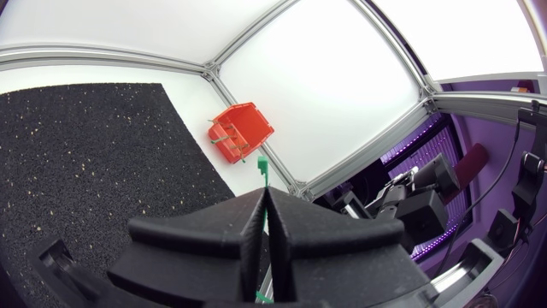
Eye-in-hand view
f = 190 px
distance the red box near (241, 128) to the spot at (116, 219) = 580mm
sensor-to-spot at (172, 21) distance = 465mm
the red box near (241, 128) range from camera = 754mm
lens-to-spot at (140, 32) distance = 411mm
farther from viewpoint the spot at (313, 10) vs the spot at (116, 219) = the spot at (313, 10)
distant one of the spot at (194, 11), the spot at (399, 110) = the spot at (399, 110)
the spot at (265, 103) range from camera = 836mm
